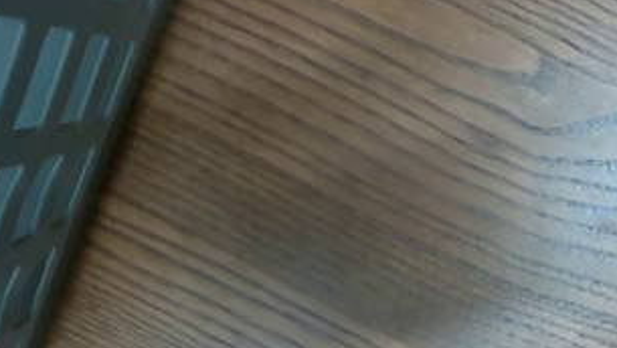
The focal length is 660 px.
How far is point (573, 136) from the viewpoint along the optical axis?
0.235 meters

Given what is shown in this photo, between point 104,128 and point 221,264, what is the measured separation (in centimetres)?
6.9

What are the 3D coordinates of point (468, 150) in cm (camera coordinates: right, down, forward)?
(6.1, -0.9, 24.3)

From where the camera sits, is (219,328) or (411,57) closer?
(411,57)

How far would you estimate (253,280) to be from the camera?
0.867 ft

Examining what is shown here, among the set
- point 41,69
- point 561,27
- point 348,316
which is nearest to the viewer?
point 41,69

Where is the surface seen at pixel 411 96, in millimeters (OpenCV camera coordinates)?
(39, -29, 246)

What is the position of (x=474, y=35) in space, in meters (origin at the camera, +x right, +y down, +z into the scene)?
(0.062, -0.051, 0.240)

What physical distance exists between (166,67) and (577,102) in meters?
0.156

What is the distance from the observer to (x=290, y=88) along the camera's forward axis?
0.255 m

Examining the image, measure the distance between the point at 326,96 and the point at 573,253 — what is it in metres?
0.111

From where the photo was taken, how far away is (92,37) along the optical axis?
19.2 cm

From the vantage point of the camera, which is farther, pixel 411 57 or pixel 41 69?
pixel 411 57

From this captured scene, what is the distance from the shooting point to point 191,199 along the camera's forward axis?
0.267 metres

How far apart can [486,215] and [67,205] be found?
148mm

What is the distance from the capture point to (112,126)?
0.244m

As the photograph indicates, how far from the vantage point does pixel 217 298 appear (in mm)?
268

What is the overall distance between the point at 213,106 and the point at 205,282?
2.75 inches

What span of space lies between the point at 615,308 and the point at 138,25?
0.198m

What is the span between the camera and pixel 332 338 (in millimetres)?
260

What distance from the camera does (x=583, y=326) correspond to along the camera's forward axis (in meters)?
0.239

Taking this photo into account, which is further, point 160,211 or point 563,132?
point 160,211

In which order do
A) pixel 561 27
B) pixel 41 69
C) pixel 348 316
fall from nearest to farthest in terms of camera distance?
1. pixel 41 69
2. pixel 561 27
3. pixel 348 316
